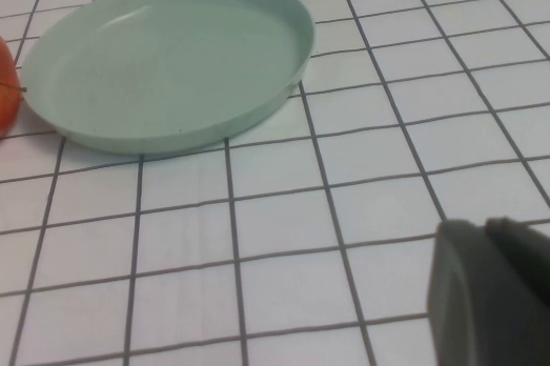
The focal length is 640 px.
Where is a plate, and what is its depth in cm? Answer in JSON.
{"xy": [165, 66], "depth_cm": 42.7}
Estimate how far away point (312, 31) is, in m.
0.412
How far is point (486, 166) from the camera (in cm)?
33.2
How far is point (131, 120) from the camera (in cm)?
38.9
